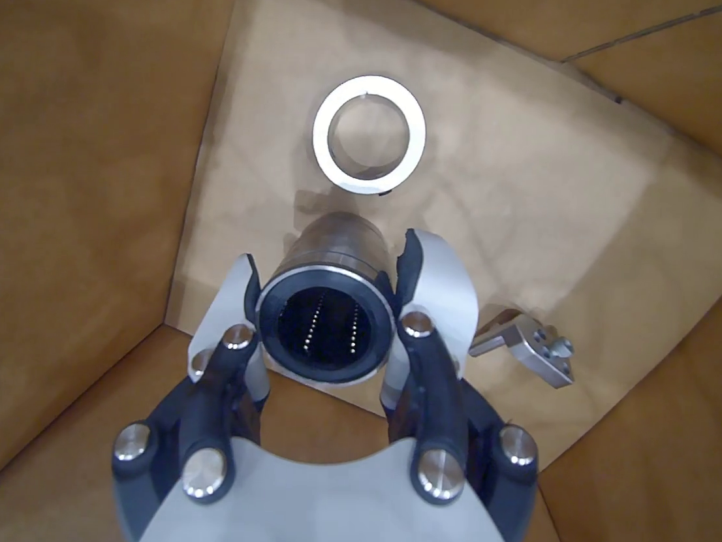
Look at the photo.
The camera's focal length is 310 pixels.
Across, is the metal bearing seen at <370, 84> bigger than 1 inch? yes
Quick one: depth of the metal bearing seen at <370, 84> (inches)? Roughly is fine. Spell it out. five inches
